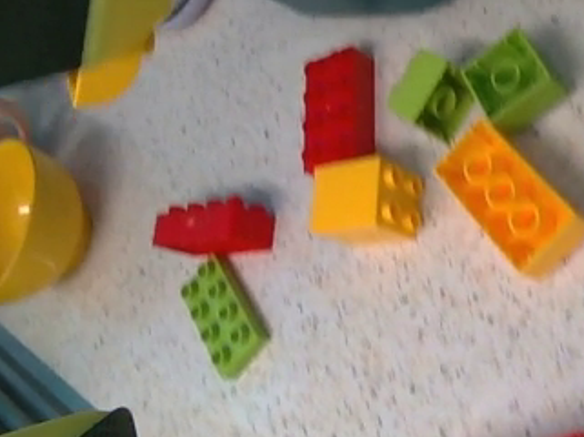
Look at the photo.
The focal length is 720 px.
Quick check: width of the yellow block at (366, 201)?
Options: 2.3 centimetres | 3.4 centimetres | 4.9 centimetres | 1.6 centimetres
4.9 centimetres
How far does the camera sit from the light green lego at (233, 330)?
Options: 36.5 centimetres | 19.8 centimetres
36.5 centimetres
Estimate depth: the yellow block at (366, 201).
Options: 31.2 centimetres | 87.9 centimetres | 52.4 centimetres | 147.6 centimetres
31.2 centimetres
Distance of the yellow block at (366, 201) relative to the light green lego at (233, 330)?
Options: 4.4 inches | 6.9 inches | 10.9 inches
4.4 inches
